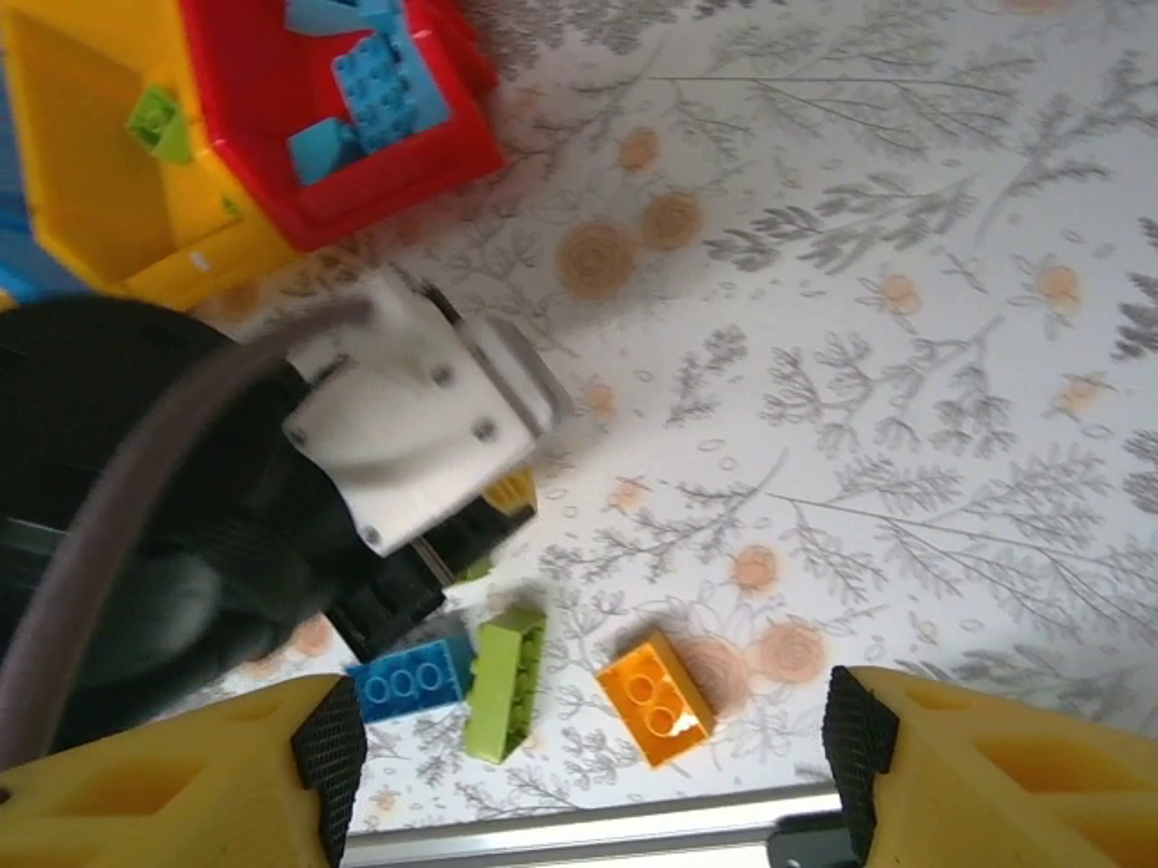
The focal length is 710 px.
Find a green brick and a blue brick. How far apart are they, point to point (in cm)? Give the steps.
Green brick: at (503, 668), depth ≈ 32.2 cm
Blue brick: at (427, 677), depth ≈ 34.9 cm
Gap in the image plane ≈ 4.3 cm
Depth gap = 34.9 - 32.2 = 2.7 cm
Distance = sqrt(gap in the image plane^2 + depth gap^2) = sqrt(4.3^2 + 2.7^2) = 5.1 cm
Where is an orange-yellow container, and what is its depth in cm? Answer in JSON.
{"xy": [154, 230], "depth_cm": 41.8}
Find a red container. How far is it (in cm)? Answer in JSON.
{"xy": [266, 85], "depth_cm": 35.6}
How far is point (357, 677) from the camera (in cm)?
36.8
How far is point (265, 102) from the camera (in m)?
0.352
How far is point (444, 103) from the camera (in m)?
0.329
